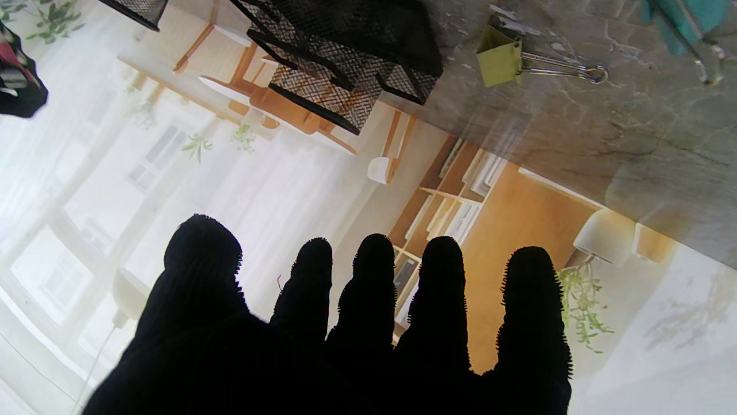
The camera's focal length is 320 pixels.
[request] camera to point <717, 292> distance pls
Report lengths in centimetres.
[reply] 44.1 centimetres
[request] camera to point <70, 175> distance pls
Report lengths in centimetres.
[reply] 69.4 centimetres
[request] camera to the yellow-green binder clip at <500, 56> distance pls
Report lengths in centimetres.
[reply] 22.1 centimetres
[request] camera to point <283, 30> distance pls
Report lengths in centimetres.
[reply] 32.2 centimetres
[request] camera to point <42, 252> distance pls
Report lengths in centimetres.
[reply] 65.4 centimetres
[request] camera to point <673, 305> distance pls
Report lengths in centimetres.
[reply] 45.4 centimetres
